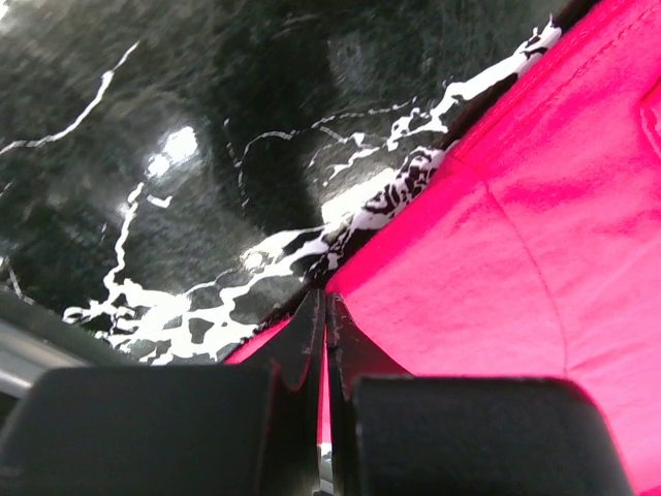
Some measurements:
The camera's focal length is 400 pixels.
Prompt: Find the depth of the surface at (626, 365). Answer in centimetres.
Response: 24.0cm

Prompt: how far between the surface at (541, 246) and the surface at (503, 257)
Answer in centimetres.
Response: 1.6cm

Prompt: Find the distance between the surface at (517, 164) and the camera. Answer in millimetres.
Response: 130mm

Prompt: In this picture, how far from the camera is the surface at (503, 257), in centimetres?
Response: 15.7cm

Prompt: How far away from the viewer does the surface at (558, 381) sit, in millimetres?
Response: 34mm

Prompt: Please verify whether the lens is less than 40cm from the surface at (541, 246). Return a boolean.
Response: True

